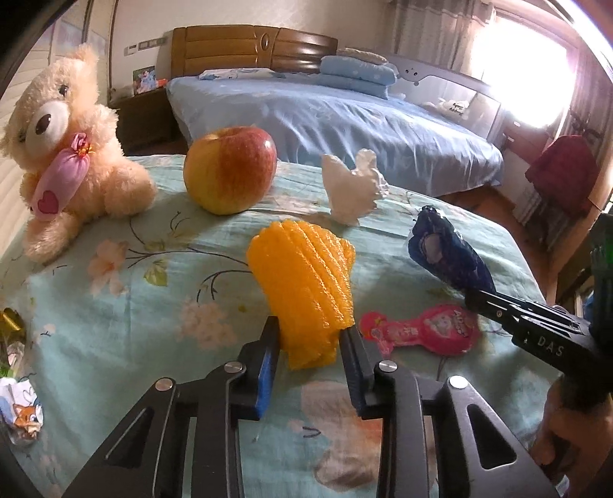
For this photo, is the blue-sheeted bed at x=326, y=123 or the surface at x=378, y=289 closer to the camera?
The surface at x=378, y=289 is nearer.

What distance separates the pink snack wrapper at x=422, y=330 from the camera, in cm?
It's about 15.2 centimetres away.

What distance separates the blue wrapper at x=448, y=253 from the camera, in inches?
I'd estimate 6.3 inches.

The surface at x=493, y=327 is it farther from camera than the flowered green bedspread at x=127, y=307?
Yes.

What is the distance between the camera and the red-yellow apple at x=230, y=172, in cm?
Depth: 17.6 centimetres.

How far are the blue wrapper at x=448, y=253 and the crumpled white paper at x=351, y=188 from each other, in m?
I get 0.100 metres.

